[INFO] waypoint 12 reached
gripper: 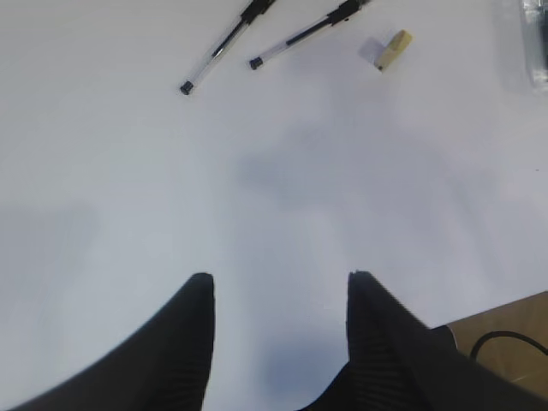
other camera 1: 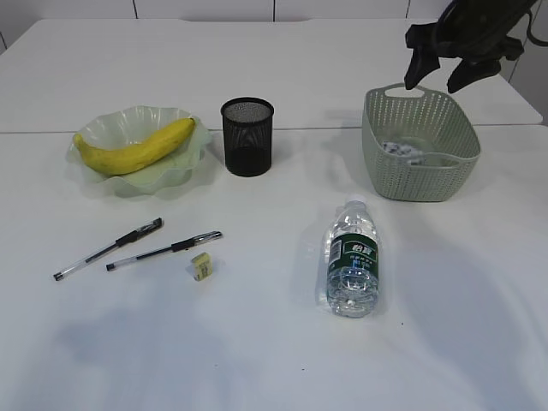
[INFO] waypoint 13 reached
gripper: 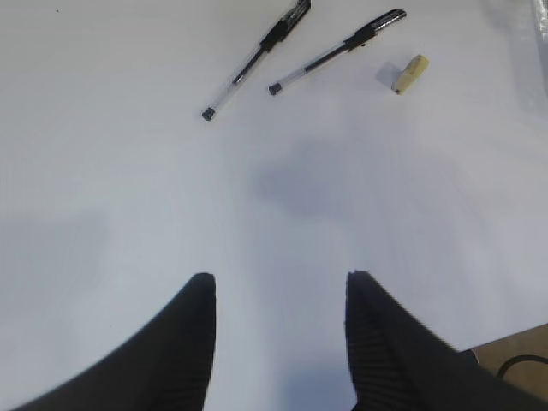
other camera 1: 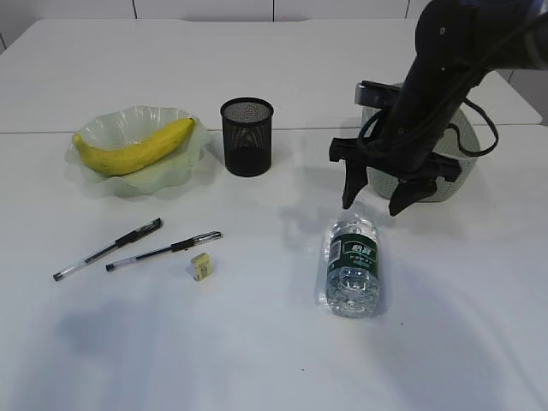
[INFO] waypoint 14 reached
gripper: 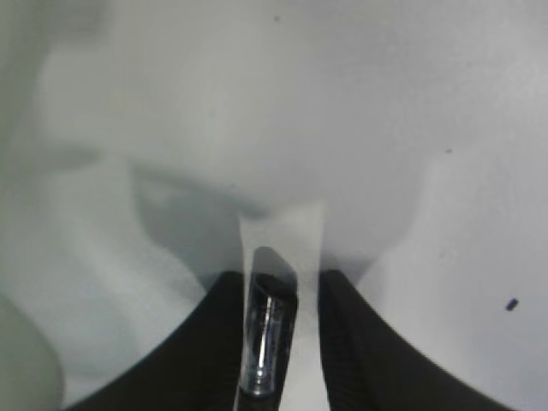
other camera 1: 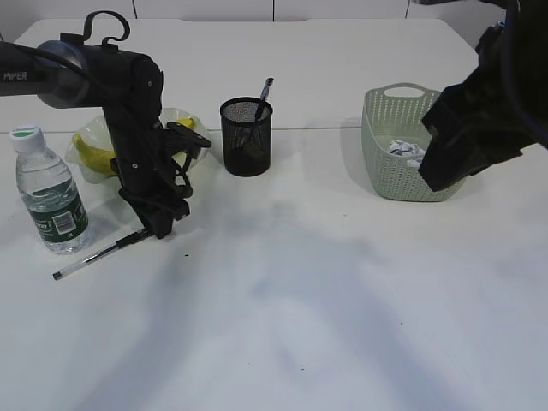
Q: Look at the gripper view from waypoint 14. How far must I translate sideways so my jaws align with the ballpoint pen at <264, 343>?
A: 0.5 cm to the left.
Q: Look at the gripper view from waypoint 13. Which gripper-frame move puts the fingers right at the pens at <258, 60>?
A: About 1.9 cm to the left, 4.7 cm up and 28.5 cm forward.
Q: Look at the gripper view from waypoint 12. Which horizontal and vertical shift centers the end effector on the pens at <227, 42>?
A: 4.3 cm to the left and 6.2 cm up, then it's aligned.
